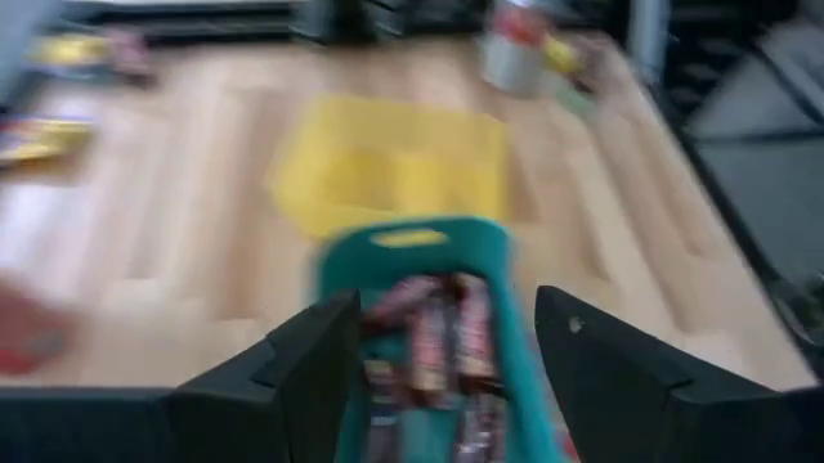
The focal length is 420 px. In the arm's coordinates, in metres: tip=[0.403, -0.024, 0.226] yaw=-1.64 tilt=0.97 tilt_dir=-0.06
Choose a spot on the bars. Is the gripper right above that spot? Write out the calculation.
Bars: at (438, 337)
Where the gripper would land: (430, 446)
Gap right in the image: about 0.006 m
Gap up in the image: about 0.070 m
Image right, in the arm's axes = (cos(yaw), sin(yaw)) = (cos(-1.64), sin(-1.64)) = (-0.069, -0.998)
Image up, in the arm's axes = (-sin(yaw), cos(yaw)) = (0.998, -0.069)
Move = gap right * image right + gap up * image up = 0.006 * (-0.069, -0.998) + 0.070 * (0.998, -0.069) = (0.069, -0.011) m
Target = tip + move = (0.403, -0.024) + (0.069, -0.011) = (0.472, -0.035) m
Length of the move = sqrt(0.069^2 + (-0.011)^2) = 0.070 m
Lined up (within 0.02 m)? 0.070 >= 0.02, so no
